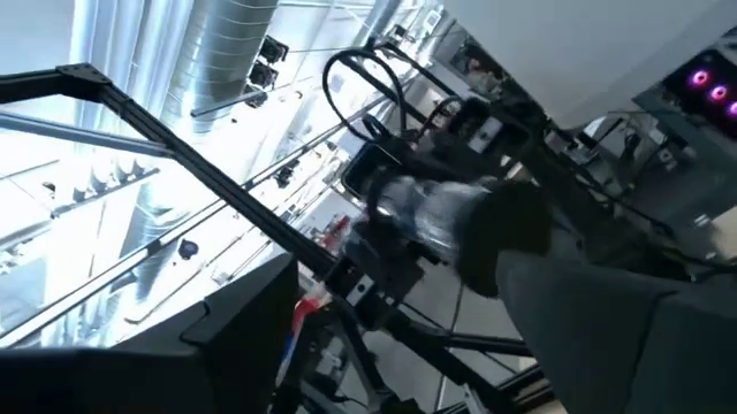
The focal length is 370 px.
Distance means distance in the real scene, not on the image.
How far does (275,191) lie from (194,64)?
255.4 centimetres

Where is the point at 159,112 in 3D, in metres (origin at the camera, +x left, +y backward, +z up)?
(1.436, -2.563, 0.649)

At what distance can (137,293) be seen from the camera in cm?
399.9

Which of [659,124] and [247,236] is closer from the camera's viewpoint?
[659,124]

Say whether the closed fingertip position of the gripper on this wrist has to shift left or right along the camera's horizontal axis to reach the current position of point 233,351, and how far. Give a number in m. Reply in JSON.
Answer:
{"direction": "left", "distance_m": 0.034}

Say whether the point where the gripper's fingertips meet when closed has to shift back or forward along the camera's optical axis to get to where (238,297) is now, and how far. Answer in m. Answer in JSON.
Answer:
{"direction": "back", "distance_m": 0.034}

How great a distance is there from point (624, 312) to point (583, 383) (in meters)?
0.019

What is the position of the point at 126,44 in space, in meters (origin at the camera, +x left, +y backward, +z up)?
(1.310, -2.007, 0.879)

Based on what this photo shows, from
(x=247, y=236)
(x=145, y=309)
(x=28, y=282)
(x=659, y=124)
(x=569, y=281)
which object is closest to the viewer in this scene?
(x=569, y=281)

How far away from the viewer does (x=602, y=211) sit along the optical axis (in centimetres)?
54.0

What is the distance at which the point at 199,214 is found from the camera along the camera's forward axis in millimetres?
3544

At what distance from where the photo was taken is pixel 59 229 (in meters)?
2.633

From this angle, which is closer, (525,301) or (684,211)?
(525,301)

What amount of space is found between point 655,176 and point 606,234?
1.925 meters

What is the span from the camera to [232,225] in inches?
188.93

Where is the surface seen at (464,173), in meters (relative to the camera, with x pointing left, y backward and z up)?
(-0.065, -0.251, 0.022)

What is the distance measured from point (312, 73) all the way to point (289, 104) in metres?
0.529

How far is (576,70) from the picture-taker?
26.5cm

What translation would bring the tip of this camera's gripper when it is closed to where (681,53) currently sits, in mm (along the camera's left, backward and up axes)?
(-162, -94, 102)

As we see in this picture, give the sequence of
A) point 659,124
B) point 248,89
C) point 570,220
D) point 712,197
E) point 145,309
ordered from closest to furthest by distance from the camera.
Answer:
point 570,220
point 712,197
point 659,124
point 248,89
point 145,309

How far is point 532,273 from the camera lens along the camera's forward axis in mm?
87

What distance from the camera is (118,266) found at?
2.968 m

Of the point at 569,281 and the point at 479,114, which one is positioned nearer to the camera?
the point at 569,281

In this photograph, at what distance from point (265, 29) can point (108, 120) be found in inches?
50.14

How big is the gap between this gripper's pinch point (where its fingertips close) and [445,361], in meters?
0.655

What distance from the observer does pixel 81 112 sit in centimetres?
209.3

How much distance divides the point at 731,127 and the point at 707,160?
48.7 cm
